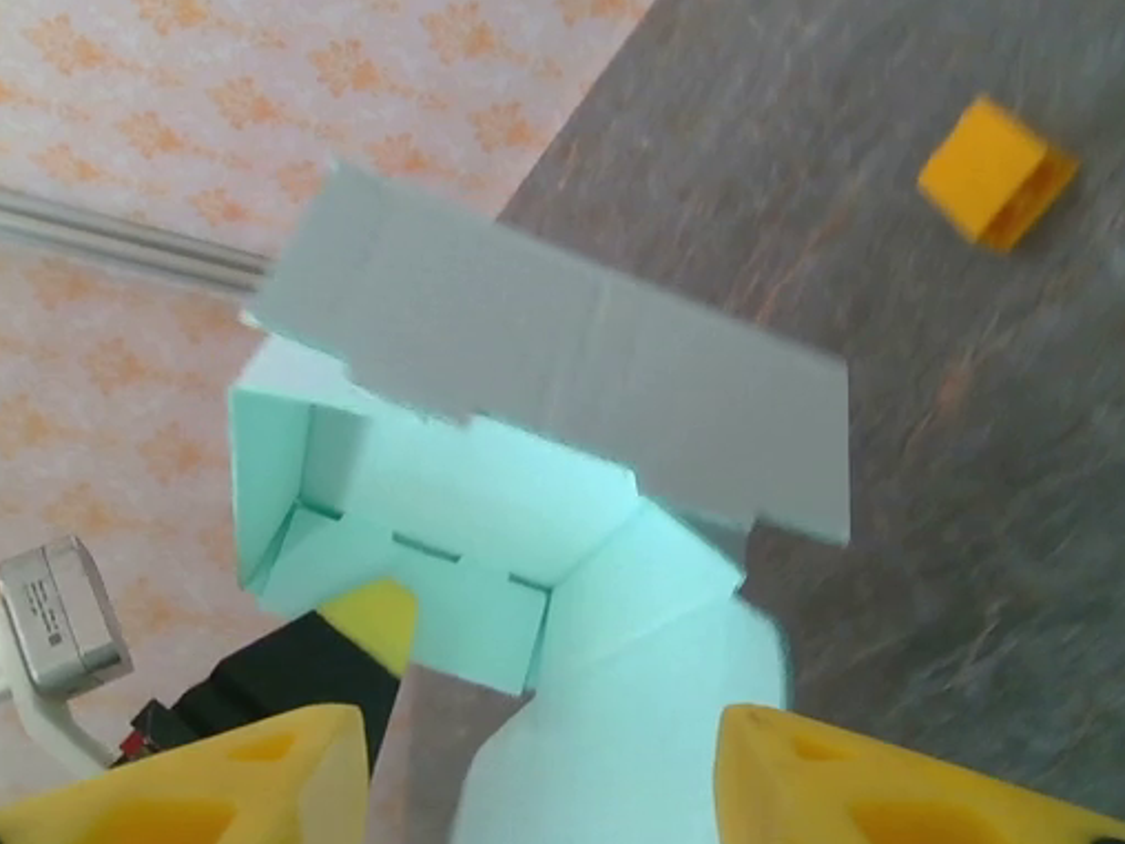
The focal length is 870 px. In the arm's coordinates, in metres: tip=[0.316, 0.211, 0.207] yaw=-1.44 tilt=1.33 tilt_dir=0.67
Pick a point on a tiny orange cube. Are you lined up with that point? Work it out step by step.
Tiny orange cube: at (995, 171)
Where the gripper would land if it went straight down: right of the picture
Error right in the picture: about -0.021 m
Error up in the picture: about 0.183 m
Picture right, in the arm's axes = (cos(yaw), sin(yaw)) = (cos(-1.44), sin(-1.44)) = (0.130, -0.991)
Picture up, in the arm's axes = (-sin(yaw), cos(yaw)) = (0.991, 0.130)
Move = error right * picture right + error up * picture up = -0.021 * (0.130, -0.991) + 0.183 * (0.991, 0.130) = (0.179, 0.045) m
Goal = tip + move = (0.316, 0.211) + (0.179, 0.045) = (0.495, 0.256) m
Length of the move = sqrt(0.179^2 + 0.045^2) = 0.185 m
Lined up (within 0.02 m)? 0.185 >= 0.02, so no
